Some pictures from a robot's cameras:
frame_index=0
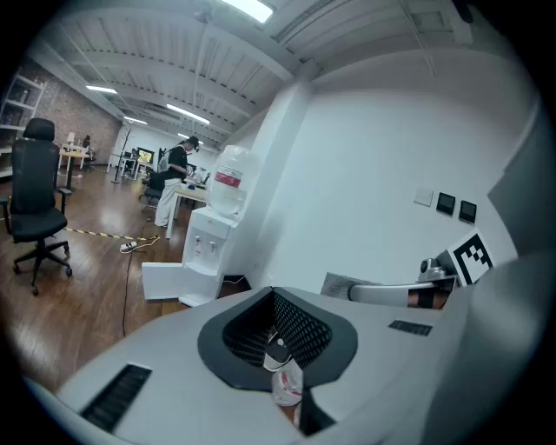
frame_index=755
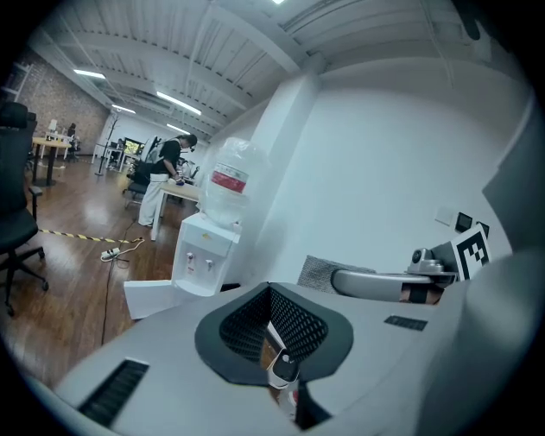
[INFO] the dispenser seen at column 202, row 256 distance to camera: 23.2 inches
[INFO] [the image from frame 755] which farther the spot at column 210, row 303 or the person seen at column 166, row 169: the person seen at column 166, row 169
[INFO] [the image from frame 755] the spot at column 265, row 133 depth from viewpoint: 43.8 inches
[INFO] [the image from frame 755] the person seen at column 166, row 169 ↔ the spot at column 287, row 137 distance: 61.2 inches
